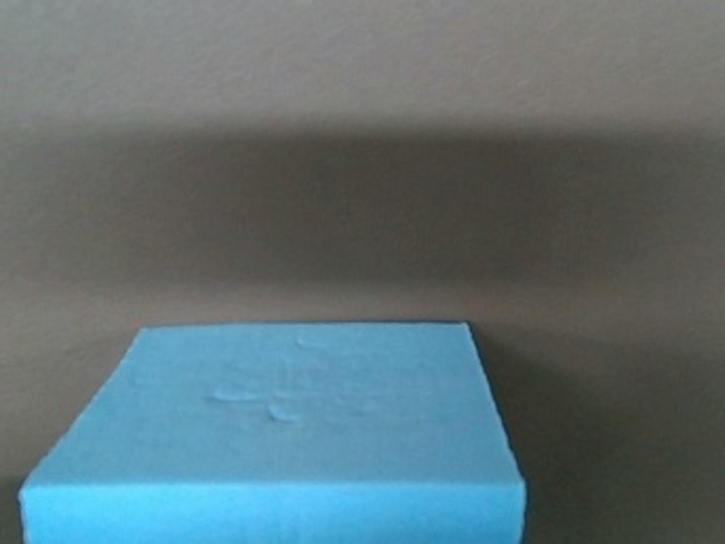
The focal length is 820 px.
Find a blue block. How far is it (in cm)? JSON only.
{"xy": [256, 473], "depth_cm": 10.0}
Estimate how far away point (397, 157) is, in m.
0.145
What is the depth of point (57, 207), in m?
0.144
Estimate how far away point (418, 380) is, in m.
0.129
